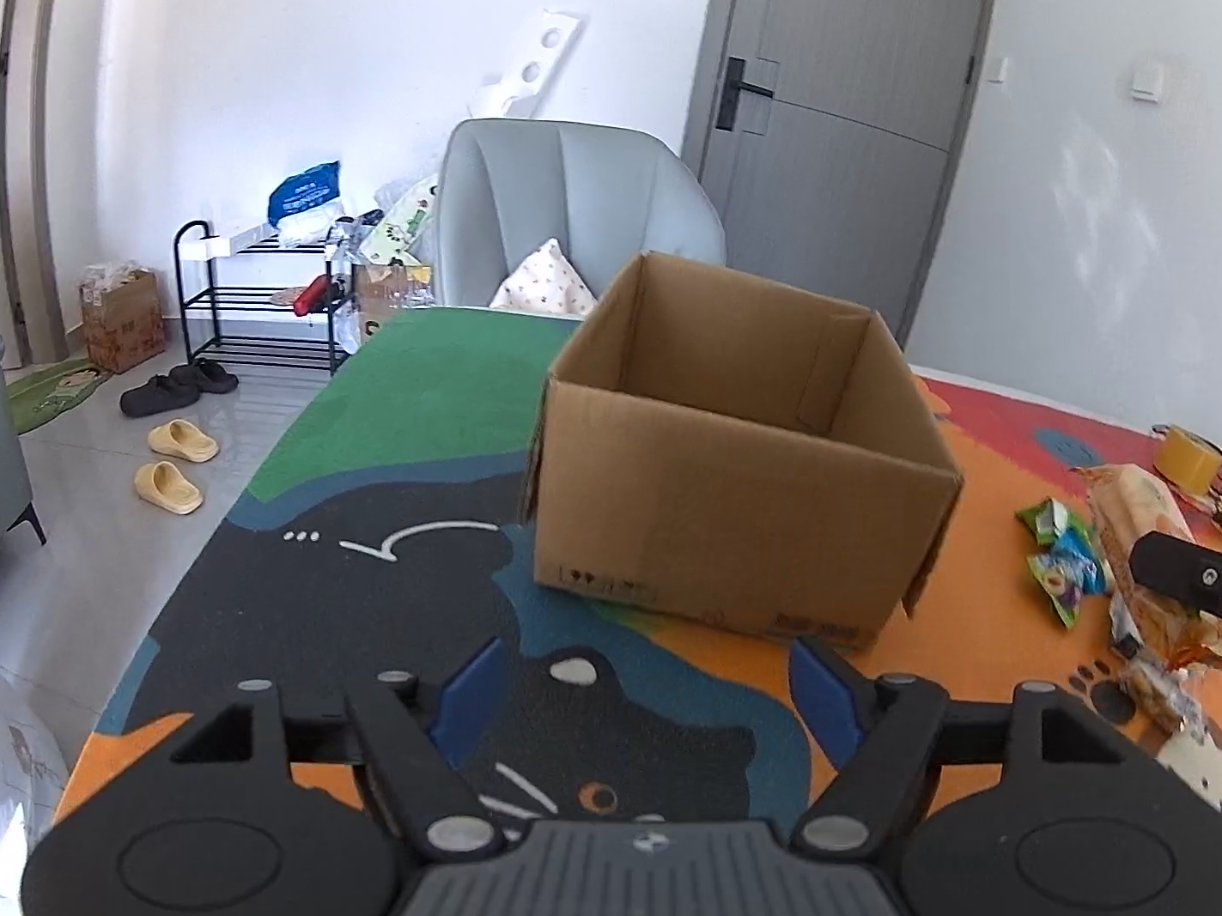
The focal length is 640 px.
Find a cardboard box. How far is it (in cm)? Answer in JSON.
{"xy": [740, 460], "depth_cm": 21.0}
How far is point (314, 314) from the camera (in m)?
1.715
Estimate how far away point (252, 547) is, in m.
0.257
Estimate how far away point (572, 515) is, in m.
0.238
